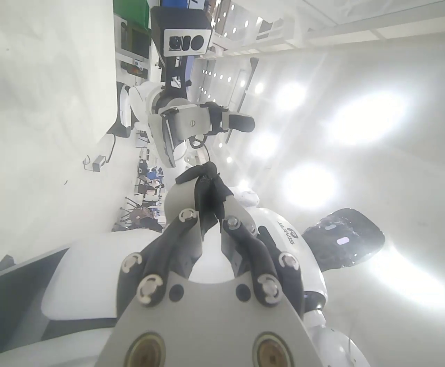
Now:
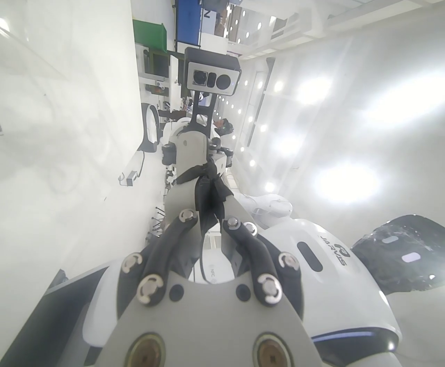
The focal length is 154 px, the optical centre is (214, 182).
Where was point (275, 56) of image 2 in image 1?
[259, 58]
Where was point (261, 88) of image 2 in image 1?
[243, 87]
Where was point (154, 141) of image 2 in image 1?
[128, 125]
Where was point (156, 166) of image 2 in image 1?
[129, 153]
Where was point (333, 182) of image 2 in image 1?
[298, 183]
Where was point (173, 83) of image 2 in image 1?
[153, 65]
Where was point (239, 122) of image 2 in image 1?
hidden
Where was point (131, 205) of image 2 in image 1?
[97, 193]
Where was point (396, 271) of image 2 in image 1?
[331, 252]
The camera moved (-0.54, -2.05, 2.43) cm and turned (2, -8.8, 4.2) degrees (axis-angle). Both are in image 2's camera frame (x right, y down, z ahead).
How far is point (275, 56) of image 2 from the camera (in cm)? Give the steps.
Same point in image 1: (259, 58)
Lens distortion: small
Corrected for the turn = (259, 58) rotated by (-2, 8.8, -4.2) degrees = (275, 56)
Parallax in x = 275 - 275 = 0 px, too small to triangulate
Depth ~ 551.3 cm
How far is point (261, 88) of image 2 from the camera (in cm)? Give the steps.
Same point in image 1: (243, 87)
Lens distortion: small
Corrected for the turn = (243, 87) rotated by (-2, 8.8, -4.2) degrees = (260, 88)
Parallax in x = 260 - 261 = -1 px, too small to triangulate
Depth ~ 602.0 cm
